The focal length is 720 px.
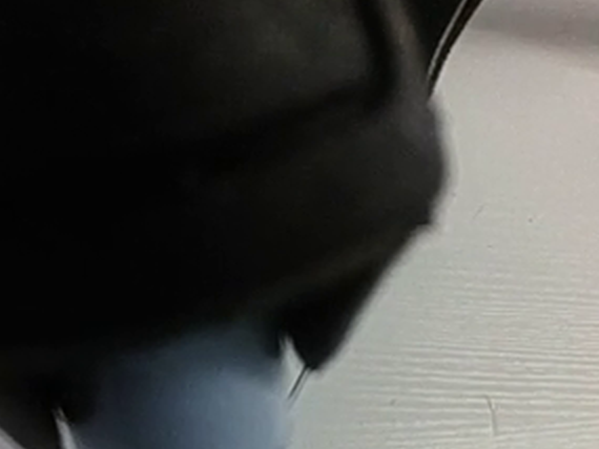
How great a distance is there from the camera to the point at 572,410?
1.041 feet

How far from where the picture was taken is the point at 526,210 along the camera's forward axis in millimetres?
374

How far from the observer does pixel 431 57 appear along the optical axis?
0.457 ft

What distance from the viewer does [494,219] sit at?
1.210 feet

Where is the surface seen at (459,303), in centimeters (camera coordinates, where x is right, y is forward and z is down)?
(7.8, 34.2, 3.8)

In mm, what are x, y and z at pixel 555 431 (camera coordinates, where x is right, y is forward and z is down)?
(121, 312, 95)

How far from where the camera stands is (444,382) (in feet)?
1.050

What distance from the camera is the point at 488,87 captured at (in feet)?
1.368

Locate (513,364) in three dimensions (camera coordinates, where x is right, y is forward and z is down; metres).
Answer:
(0.103, 0.328, 0.066)

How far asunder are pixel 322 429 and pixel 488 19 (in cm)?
29.1

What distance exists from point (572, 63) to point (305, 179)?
45.0 cm

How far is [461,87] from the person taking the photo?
41.4 cm

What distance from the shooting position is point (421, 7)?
13.4 centimetres

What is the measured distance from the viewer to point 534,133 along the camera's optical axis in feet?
1.320
